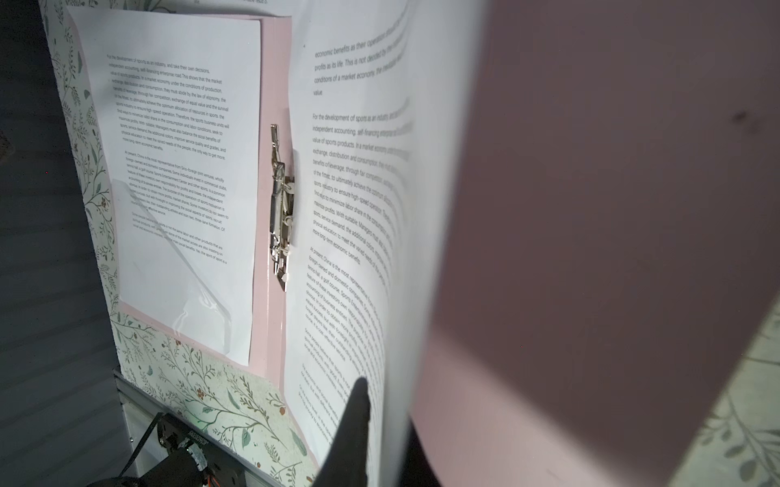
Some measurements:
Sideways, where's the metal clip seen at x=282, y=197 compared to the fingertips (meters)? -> Left by 0.074m.
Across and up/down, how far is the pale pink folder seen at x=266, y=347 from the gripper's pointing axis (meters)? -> Left by 0.109m and down by 0.132m.
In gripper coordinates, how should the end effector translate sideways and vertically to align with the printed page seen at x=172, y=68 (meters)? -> Left by 0.202m and up by 0.106m.
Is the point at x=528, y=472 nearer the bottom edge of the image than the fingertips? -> Yes.
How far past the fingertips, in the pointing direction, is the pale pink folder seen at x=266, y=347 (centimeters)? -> 14.1cm.
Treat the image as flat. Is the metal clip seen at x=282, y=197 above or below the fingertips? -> Above.
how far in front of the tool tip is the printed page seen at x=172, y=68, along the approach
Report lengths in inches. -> 10.1in.
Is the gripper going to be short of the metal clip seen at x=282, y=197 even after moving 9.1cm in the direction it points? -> Yes.
